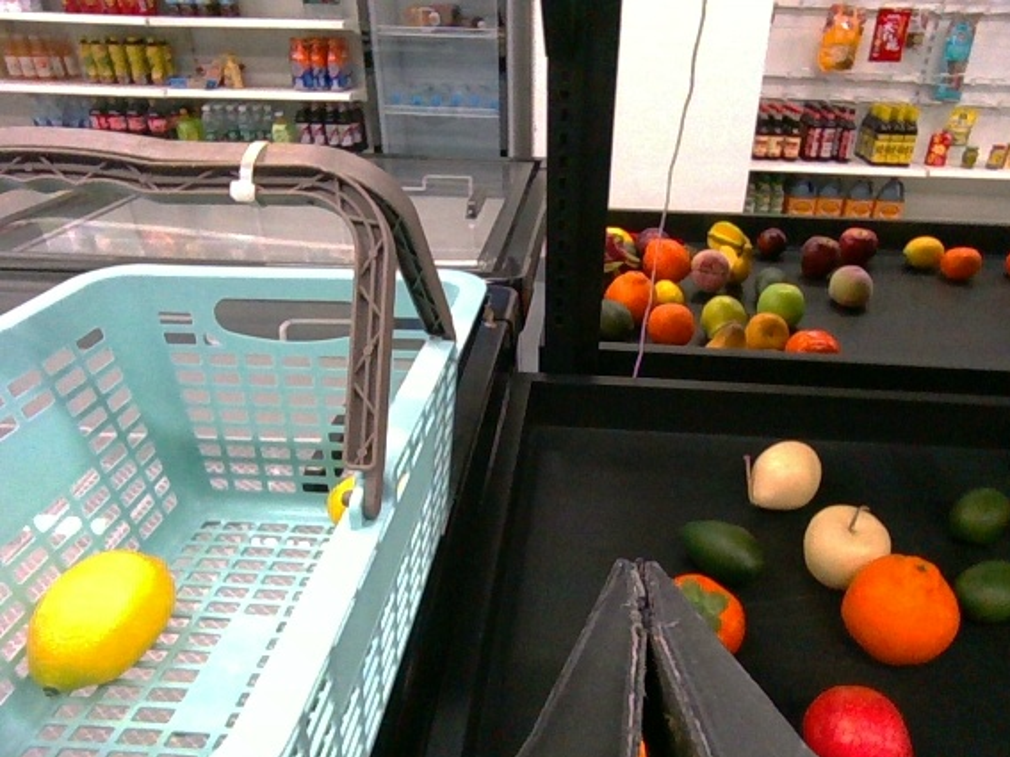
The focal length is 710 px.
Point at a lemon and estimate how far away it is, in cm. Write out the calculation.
Pixel: (98, 618)
Edge pixels: (57, 578), (138, 660)
Size in the image = sqrt((138 - 57)^2 + (660 - 578)^2) = 115 px
Physical size: about 6.3 cm
Distance from the camera = focal length * physical size / size in the image = 710 * 6.3 / 115 = 38.9 cm
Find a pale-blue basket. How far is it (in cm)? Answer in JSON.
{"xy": [268, 374], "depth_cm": 49.9}
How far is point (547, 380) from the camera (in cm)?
93.2
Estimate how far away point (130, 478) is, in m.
0.49
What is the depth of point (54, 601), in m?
0.38
